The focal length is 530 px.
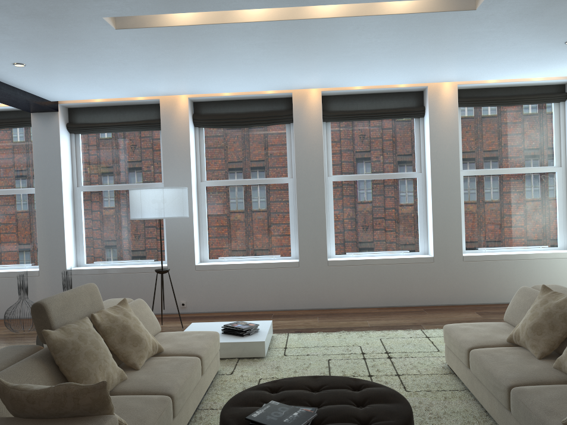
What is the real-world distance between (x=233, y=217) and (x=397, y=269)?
244 cm

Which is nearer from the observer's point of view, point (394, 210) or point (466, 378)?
point (466, 378)

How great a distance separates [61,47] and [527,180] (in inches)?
241

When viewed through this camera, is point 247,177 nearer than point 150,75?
No

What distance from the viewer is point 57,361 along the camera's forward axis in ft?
9.58

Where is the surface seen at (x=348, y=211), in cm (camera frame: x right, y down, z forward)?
(94, -1, 756)

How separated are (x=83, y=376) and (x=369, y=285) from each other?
4866mm

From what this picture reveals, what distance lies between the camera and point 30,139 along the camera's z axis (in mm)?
7852

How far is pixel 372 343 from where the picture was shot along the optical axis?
5344 millimetres

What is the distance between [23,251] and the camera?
25.7 feet

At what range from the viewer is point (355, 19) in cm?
444

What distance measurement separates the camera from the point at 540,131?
7427 millimetres

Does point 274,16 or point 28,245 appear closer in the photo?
point 274,16

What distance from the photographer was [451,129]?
7136 millimetres

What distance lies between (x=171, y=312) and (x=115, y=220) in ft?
5.27

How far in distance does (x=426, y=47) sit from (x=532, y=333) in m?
3.07

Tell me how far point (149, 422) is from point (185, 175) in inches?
195

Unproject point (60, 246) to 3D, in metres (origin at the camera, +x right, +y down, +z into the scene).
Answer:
(-3.13, 0.48, 7.47)

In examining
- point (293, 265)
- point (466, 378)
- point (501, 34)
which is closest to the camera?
point (466, 378)

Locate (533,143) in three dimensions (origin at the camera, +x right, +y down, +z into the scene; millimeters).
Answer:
(3545, -979, 7438)

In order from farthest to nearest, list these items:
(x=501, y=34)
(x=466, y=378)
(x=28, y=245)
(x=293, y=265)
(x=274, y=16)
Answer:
(x=28, y=245) → (x=293, y=265) → (x=501, y=34) → (x=274, y=16) → (x=466, y=378)

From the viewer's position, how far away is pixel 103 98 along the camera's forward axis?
24.3 ft

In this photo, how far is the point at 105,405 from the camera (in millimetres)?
2252
